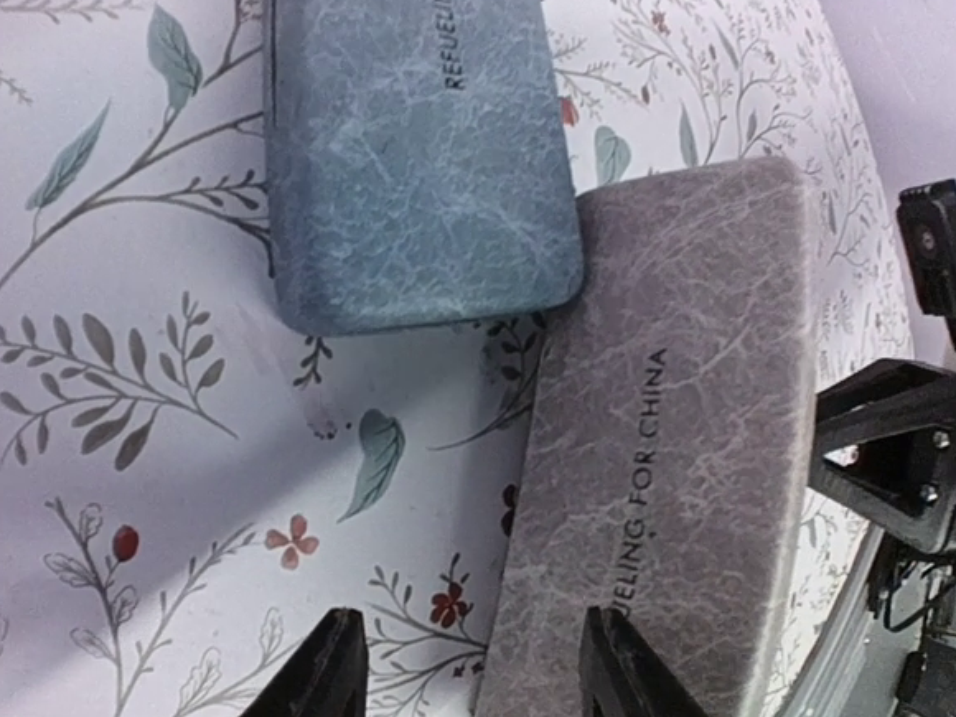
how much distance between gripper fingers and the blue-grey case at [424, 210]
approximately 7.9 cm

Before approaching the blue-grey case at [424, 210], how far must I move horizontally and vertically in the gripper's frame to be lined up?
left 1.0 cm, up 6.6 cm

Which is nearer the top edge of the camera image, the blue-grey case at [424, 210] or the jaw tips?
the blue-grey case at [424, 210]

